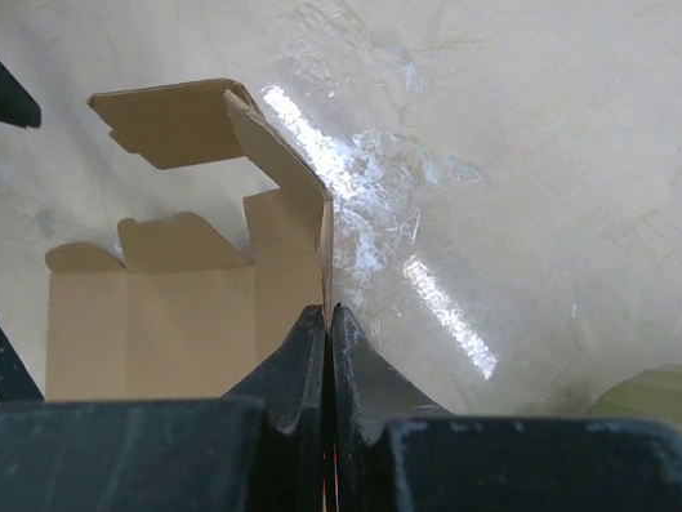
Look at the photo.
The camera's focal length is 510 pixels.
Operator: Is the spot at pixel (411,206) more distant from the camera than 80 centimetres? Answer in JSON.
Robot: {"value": false}
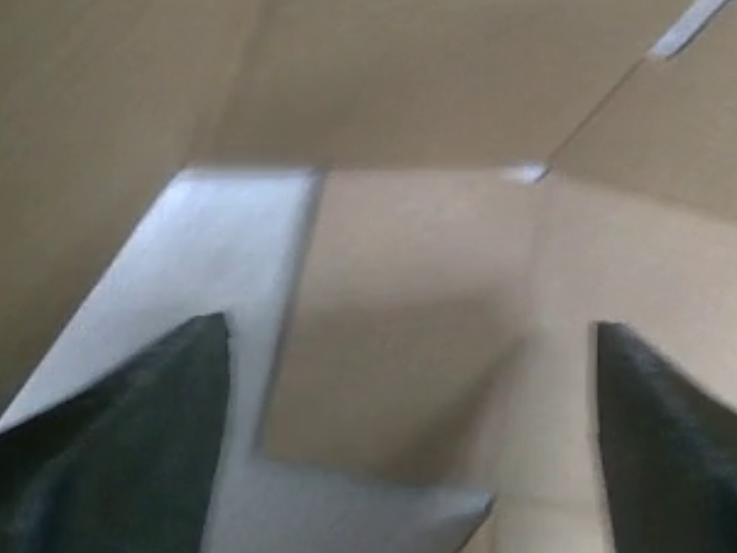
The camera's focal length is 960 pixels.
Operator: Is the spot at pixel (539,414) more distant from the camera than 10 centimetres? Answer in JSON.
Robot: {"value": true}
